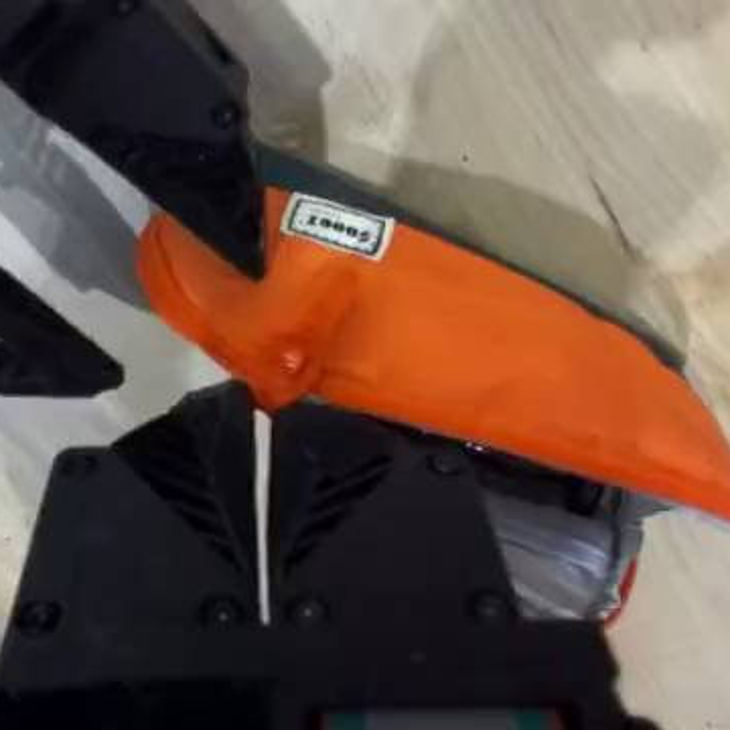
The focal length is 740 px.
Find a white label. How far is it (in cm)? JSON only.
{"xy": [339, 226], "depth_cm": 25.1}
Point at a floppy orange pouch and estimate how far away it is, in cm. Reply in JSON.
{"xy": [394, 325], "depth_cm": 23.3}
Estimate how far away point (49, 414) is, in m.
0.374
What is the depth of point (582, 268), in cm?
29.1
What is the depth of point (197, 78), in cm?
18.1
